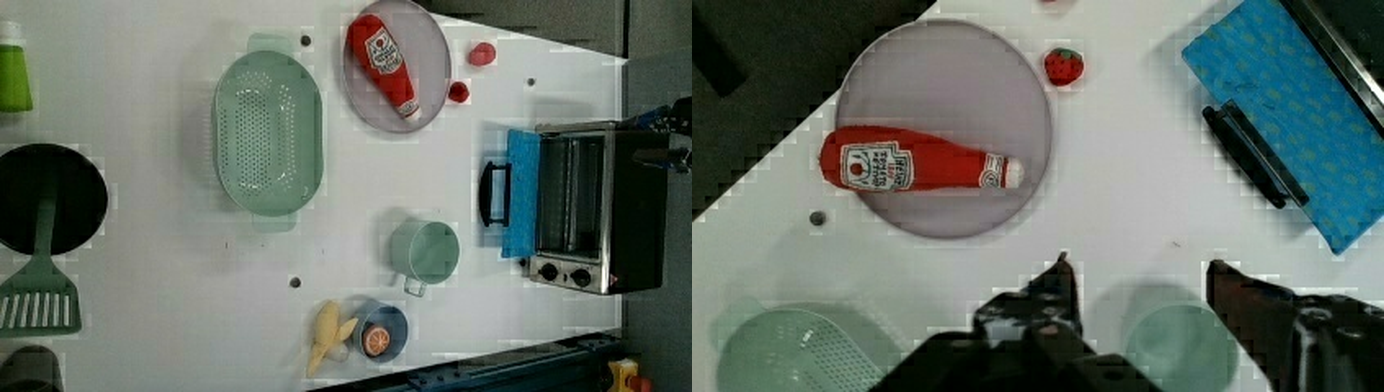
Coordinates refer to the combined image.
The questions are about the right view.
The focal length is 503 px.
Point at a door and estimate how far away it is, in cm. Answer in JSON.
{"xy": [1301, 123], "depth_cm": 55.0}
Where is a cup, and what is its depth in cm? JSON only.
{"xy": [1181, 347], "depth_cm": 56.8}
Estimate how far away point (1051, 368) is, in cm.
9.3
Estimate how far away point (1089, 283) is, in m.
0.575
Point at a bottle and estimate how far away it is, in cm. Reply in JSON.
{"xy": [913, 169], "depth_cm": 53.4}
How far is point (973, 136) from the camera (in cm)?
57.1
